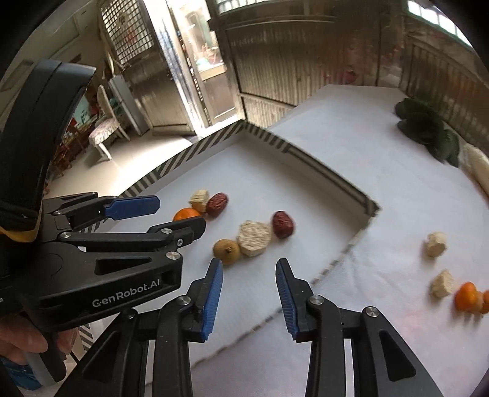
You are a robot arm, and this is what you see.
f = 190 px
Question: Does a 5 centimetres opening suffice to grasp the small tan fruit located at (227, 251) across its width?
Answer: Yep

Question: Say the depth of the small tan fruit located at (227, 251). Give it in centimetres.
Answer: Roughly 16.1 centimetres

